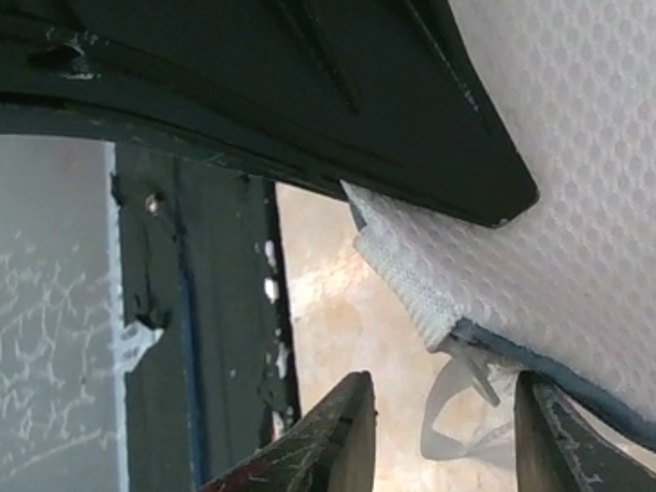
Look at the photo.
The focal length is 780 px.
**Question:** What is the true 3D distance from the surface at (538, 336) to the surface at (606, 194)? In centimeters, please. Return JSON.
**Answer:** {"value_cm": 3.1}

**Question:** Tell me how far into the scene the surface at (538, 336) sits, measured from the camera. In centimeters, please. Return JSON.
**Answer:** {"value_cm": 12.7}

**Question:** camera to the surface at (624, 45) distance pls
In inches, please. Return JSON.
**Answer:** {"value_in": 5.5}

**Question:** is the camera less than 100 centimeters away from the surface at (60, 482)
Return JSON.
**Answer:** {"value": true}

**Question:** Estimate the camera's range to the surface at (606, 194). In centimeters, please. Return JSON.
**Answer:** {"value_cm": 13.7}

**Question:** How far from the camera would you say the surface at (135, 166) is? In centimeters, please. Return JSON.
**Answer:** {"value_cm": 43.6}

